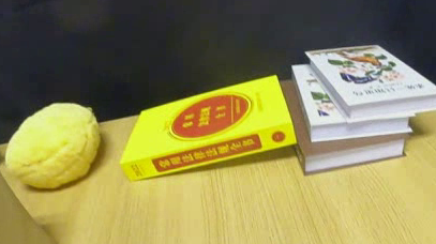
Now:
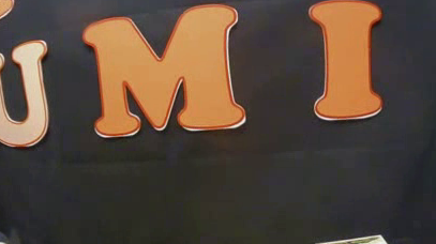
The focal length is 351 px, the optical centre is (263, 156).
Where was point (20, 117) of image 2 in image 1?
out of view
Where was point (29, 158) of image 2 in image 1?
out of view
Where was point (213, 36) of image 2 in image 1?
out of view
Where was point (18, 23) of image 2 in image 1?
out of view
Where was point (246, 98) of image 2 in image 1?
out of view
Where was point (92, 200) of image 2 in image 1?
[48, 47]
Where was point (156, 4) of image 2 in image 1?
out of view
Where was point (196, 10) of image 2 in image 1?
out of view
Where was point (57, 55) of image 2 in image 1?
out of view
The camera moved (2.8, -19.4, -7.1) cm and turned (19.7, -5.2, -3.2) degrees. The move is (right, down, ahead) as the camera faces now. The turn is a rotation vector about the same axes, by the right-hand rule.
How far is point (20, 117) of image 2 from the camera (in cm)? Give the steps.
In image 1: out of view, so can't triangulate
Depth: about 76.7 cm
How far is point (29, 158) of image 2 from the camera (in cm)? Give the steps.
In image 1: out of view, so can't triangulate
Depth: about 79.9 cm
